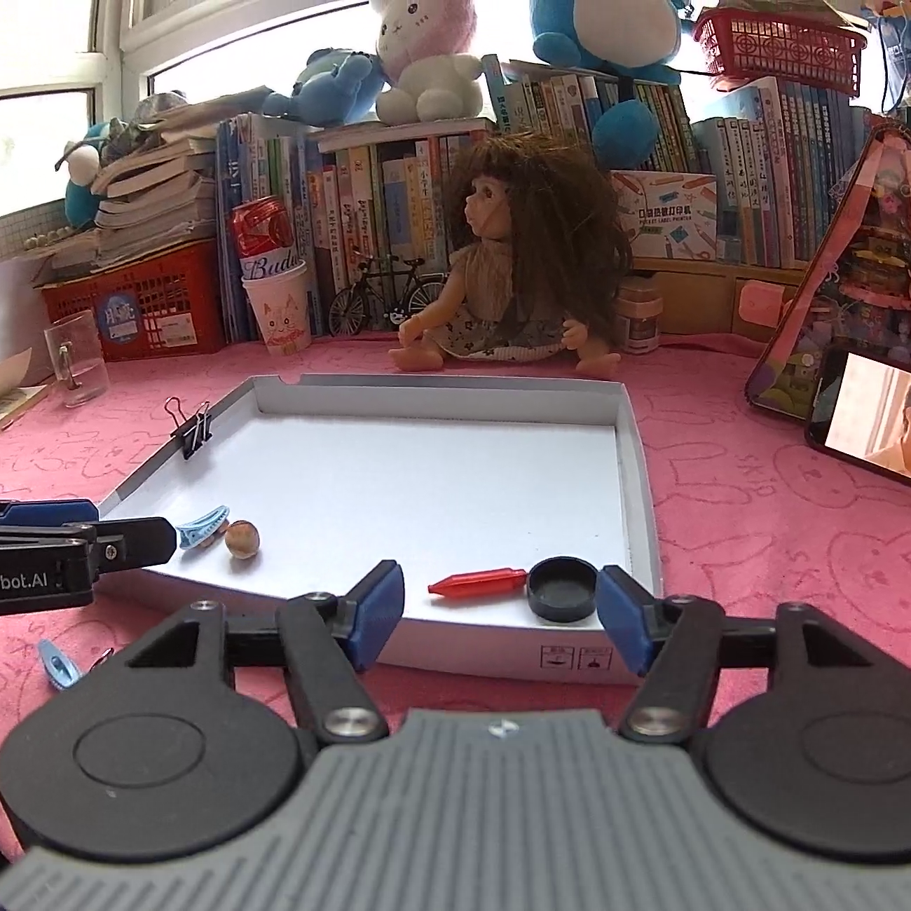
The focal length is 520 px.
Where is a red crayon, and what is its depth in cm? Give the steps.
Location: (494, 580)
Opposite edges: (428, 590), (526, 578)
Apparent size = sqrt((526 - 428)^2 + (590 - 578)^2) = 99 px
Actual size: about 4.5 cm
Distance from the camera = focal length * actual size / apparent size = 520 * 4.5 / 99 = 23.6 cm
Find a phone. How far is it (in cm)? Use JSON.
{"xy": [879, 415], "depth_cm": 30.3}
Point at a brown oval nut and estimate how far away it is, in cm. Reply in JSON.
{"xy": [240, 536], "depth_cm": 24.6}
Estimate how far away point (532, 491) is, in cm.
30.6
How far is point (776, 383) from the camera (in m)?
0.375
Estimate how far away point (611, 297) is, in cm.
46.6
